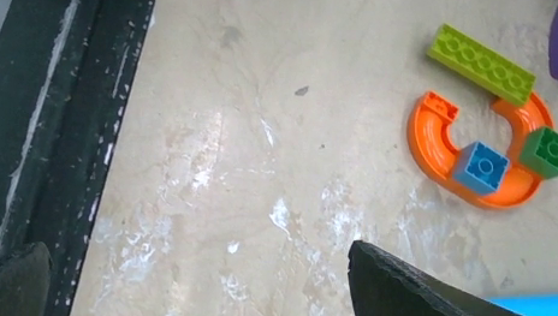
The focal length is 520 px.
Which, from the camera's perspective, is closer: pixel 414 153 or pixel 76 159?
pixel 76 159

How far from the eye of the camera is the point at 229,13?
0.47 m

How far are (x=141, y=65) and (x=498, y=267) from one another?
0.35 meters

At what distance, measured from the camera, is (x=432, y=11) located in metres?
0.53

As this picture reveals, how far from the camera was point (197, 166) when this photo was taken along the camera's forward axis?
1.365ft

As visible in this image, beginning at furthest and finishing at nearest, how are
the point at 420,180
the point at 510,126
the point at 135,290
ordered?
the point at 510,126 → the point at 420,180 → the point at 135,290

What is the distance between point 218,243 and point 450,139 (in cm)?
22.2

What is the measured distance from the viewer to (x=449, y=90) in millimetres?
510

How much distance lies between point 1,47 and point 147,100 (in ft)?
0.40

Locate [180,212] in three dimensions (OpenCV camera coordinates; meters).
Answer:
(-0.077, 0.042, 0.401)

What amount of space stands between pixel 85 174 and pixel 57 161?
0.02 metres

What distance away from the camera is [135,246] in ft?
1.25

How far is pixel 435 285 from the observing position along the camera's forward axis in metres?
0.11

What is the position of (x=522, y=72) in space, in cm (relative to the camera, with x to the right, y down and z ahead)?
(21.4, -7.5, 50.6)

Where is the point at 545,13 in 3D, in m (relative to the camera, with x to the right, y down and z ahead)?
(0.262, -0.143, 0.573)

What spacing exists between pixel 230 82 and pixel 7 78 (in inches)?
7.04

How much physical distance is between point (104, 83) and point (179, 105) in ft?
0.21

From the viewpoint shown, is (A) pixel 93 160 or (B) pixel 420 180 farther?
(B) pixel 420 180

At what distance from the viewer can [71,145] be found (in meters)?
0.39

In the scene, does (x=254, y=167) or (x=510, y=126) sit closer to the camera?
(x=254, y=167)

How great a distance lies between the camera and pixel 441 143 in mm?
478

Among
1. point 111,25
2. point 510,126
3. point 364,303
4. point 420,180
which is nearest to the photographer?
point 364,303

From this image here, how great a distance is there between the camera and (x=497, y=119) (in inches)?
20.31
